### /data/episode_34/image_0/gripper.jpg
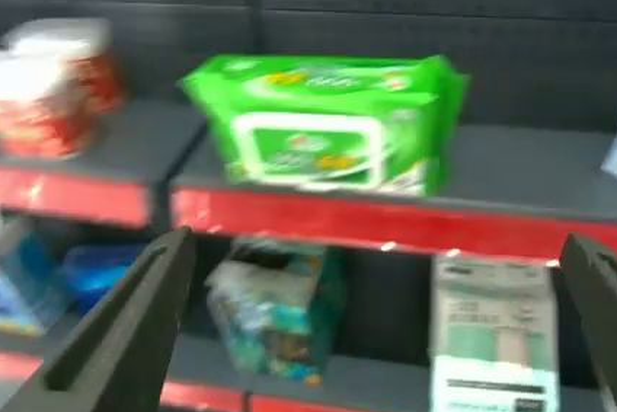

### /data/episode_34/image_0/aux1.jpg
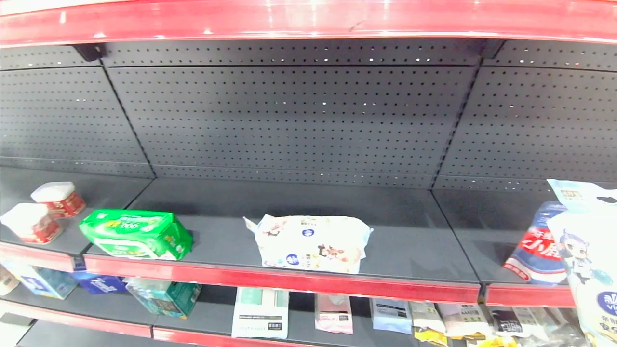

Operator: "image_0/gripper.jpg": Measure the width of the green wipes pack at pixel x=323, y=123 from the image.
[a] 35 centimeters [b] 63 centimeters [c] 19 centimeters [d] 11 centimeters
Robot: d
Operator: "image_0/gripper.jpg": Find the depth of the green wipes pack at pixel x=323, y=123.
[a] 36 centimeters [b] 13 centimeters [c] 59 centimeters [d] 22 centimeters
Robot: a
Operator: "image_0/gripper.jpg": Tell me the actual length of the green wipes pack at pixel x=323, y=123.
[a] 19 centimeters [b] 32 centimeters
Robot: a
